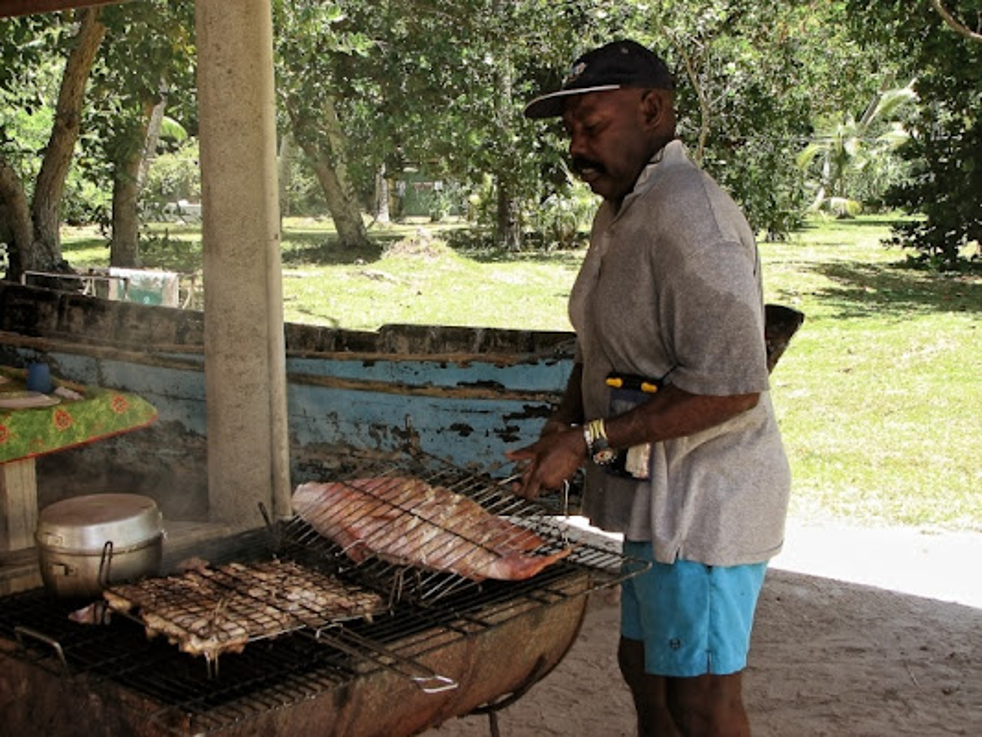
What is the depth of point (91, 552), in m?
3.066
